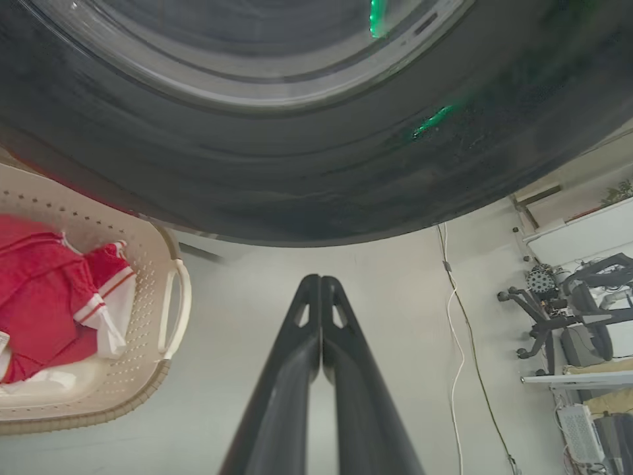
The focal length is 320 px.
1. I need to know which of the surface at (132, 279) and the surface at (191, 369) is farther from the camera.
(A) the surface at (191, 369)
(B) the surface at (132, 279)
A
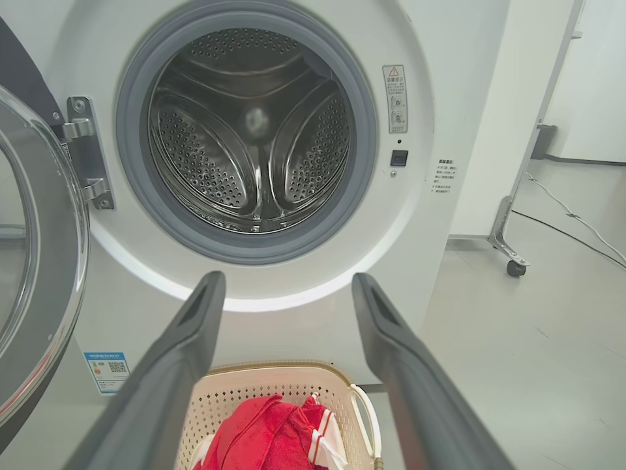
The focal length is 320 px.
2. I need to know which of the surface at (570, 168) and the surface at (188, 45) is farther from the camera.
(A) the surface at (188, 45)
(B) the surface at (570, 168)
B
